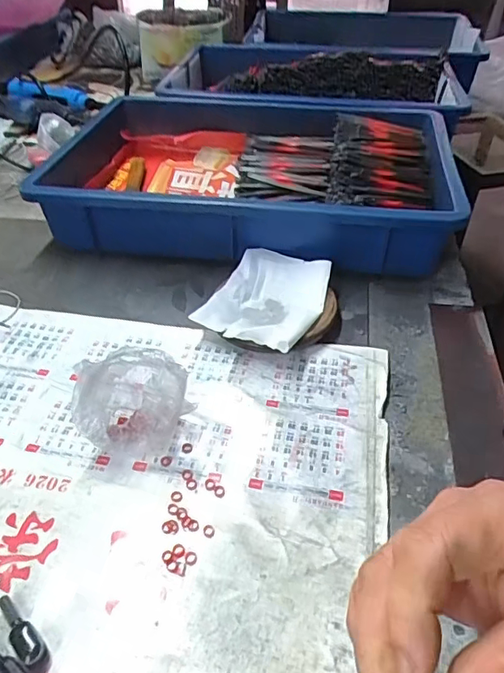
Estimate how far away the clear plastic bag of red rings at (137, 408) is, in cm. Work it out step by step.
Edges: (71, 404), (190, 405)
Physical size ≈ 8.2 cm
Size in pixels = √((190 − 71)² + (405 − 404)²) = 119 px
Focal length ≈ 520 px
Depth = focal length × physical size / size in pixels = 520 × 8.2 / 119 = 35.8 cm
